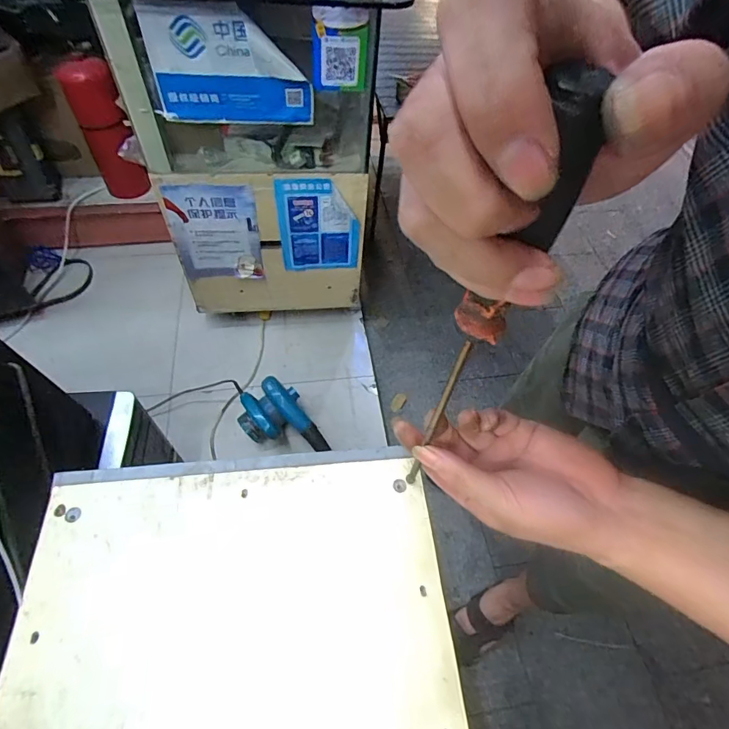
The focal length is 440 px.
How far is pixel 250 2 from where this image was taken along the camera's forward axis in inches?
28.21

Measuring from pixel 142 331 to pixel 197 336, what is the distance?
0.187 meters

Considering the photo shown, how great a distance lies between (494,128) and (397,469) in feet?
1.040

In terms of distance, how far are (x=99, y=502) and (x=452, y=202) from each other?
0.365 meters

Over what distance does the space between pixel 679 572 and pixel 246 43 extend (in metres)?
0.970

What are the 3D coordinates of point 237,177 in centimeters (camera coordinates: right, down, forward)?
(-28.5, -41.8, 97.7)

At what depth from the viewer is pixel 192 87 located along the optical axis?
84.0 cm

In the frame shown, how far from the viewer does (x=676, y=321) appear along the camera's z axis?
0.299 m

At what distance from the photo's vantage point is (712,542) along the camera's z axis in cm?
27.6

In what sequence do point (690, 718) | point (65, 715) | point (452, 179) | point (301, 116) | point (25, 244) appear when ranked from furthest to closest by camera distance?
point (25, 244) → point (690, 718) → point (301, 116) → point (65, 715) → point (452, 179)

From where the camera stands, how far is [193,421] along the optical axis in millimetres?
1218

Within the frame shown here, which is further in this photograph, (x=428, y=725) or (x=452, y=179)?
(x=428, y=725)

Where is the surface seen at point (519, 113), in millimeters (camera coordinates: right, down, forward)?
(37, -59, 104)

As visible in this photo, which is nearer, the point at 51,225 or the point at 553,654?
the point at 553,654

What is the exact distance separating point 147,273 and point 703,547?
5.262 feet

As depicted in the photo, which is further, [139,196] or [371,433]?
[139,196]

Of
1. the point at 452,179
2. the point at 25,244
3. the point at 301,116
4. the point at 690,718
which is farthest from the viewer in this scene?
the point at 25,244

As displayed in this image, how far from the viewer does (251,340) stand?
55.34 inches

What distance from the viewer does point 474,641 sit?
1073 millimetres

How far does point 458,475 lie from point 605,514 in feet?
0.322

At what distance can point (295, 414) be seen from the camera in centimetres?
109.8

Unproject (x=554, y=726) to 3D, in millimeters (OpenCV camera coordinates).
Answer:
(433, 825, 996)

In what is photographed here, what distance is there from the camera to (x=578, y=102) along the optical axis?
0.411 feet
